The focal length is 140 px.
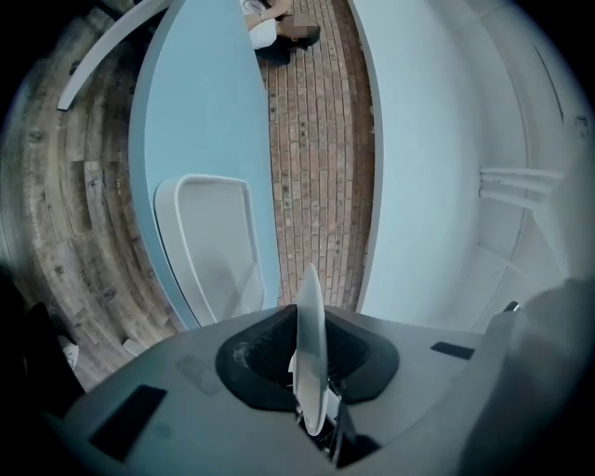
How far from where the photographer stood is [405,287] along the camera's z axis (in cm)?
108.5

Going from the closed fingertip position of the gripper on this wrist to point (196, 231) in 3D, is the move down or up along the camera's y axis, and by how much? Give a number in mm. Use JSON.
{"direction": "up", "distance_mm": 60}

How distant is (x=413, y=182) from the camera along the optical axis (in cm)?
78.1

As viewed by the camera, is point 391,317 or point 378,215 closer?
point 378,215

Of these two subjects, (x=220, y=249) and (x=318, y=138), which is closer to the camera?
(x=220, y=249)

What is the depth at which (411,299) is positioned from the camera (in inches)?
45.45

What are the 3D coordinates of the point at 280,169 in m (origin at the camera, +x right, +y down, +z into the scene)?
(-0.125, -0.430, 0.843)

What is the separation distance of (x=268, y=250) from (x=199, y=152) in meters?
0.53

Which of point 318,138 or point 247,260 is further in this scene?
point 318,138

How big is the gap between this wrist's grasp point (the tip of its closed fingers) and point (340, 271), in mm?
1091

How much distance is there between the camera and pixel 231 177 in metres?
0.28

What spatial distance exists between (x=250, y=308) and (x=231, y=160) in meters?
0.33

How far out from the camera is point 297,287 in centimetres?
114.2

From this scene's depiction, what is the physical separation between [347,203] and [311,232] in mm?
326

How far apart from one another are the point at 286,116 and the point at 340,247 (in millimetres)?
988

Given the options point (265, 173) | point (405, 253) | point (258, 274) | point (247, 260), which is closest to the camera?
point (247, 260)

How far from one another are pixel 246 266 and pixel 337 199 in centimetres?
79.7

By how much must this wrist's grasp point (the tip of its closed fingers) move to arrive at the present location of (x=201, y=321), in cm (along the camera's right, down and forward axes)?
(-12.8, 4.9, 2.5)

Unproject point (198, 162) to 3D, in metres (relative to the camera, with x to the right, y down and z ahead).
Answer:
(-0.142, -0.105, 0.158)

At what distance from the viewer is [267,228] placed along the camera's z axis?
654mm

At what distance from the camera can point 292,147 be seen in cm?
80.1

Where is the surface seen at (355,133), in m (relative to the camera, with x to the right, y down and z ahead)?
(0.374, -0.698, 0.785)

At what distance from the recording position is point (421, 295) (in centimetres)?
115.1

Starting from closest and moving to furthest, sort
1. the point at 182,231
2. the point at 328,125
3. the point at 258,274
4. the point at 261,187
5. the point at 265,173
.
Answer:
1. the point at 182,231
2. the point at 258,274
3. the point at 261,187
4. the point at 265,173
5. the point at 328,125

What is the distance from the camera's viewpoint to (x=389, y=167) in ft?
2.44

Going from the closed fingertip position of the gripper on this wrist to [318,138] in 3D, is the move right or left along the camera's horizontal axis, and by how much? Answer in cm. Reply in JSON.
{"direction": "right", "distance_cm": 11.0}

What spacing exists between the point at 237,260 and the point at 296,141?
0.84 metres
